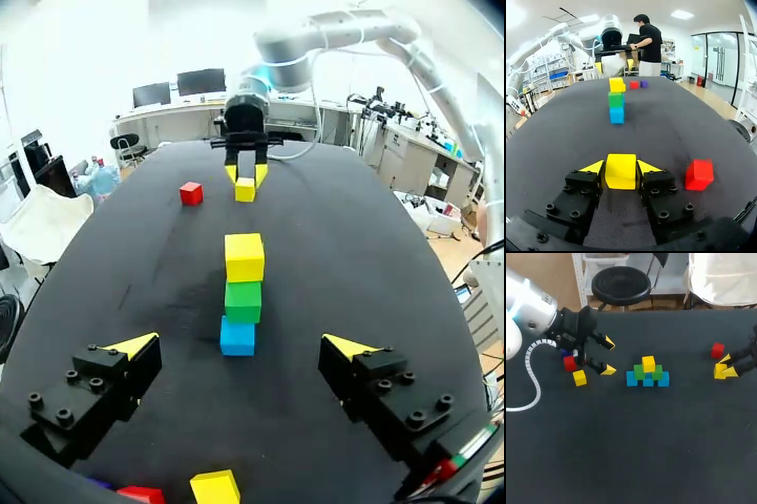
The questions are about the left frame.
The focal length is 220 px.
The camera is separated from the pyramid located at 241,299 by 18.2 centimeters.
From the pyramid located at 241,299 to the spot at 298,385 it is 10.2 centimeters.
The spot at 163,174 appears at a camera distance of 49.5 centimeters.
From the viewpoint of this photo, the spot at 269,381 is 18.3 centimeters away.
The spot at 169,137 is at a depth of 282.2 centimeters.
